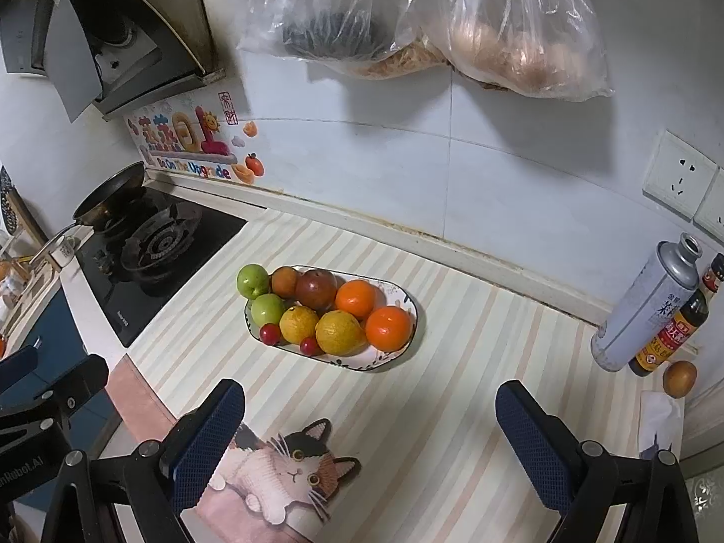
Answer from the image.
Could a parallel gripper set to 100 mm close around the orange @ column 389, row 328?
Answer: Yes
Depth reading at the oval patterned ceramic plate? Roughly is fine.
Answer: About 464 mm
